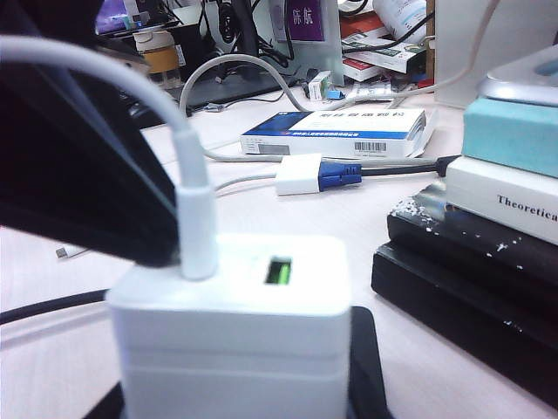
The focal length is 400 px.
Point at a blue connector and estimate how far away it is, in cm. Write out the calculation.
Pixel: (338, 175)
Edge pixels: (318, 176), (361, 176)
Size in pixels = 361 - 318 = 43 px
Actual size ≈ 3.7 cm
Depth = focal length · actual size / size in pixels = 400 · 3.7 / 43 = 34.4 cm
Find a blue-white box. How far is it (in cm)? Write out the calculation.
Pixel: (336, 133)
Edge pixels: (240, 138), (431, 133)
Size in pixels = √((431 - 240)² + (138 - 133)²) = 191 px
Actual size ≈ 21.1 cm
Depth = focal length · actual size / size in pixels = 400 · 21.1 / 191 = 44.2 cm
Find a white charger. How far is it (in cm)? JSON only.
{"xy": [234, 319], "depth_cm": 6.7}
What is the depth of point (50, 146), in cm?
7.5
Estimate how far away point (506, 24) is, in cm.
40.3
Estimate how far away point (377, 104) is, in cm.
57.5
